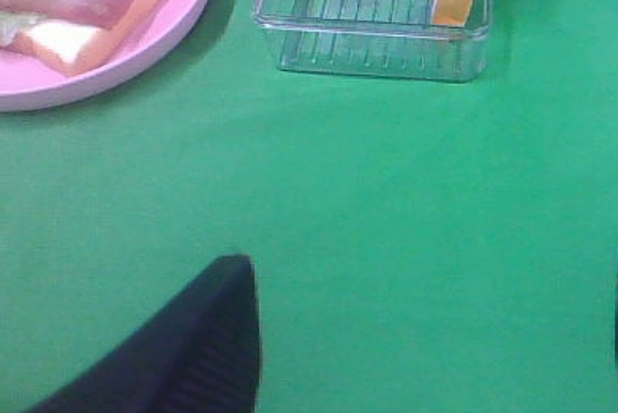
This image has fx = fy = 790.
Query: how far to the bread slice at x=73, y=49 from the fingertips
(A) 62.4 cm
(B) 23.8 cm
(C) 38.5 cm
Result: C
